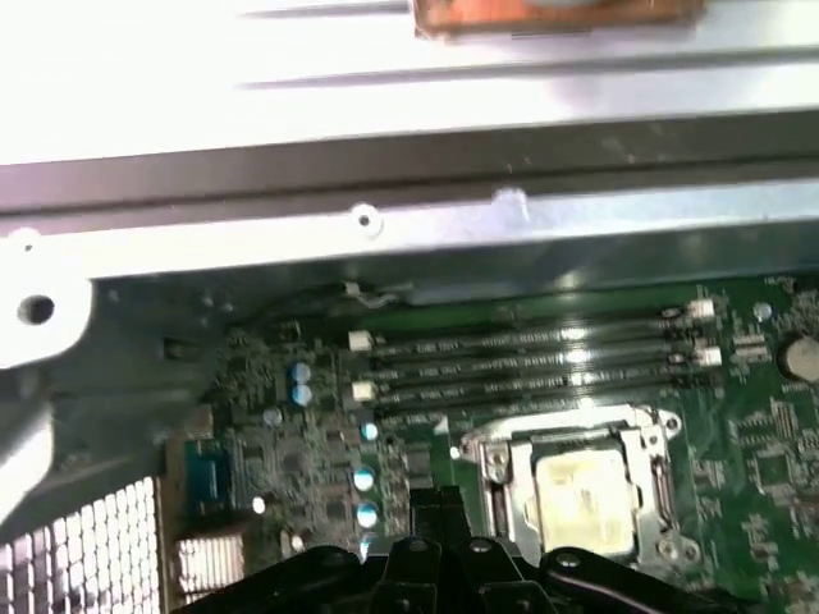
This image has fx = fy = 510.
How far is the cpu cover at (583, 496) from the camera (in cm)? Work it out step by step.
Real size ~ 8.3 cm
Opposite edges: (483, 509), (672, 486)
Size in the image = sqrt((672 - 483)**2 + (509 - 486)**2) = 190 px
Distance = focal length * real size / size in the image = 510 * 8.3 / 190 = 22.3 cm
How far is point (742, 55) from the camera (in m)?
0.27
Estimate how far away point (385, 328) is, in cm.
22.4
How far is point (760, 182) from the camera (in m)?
0.08
